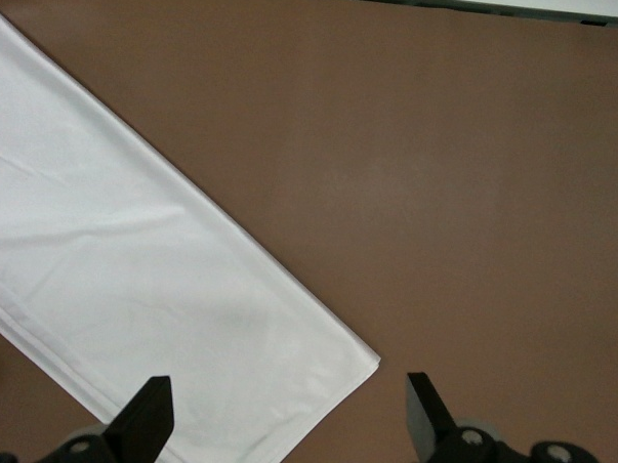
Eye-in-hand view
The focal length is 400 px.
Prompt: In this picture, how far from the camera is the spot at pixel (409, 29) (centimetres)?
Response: 57.2

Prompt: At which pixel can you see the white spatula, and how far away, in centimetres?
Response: not visible

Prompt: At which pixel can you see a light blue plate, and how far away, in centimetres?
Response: not visible

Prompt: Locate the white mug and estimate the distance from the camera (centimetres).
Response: not in view

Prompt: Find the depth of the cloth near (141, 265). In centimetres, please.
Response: 59.2

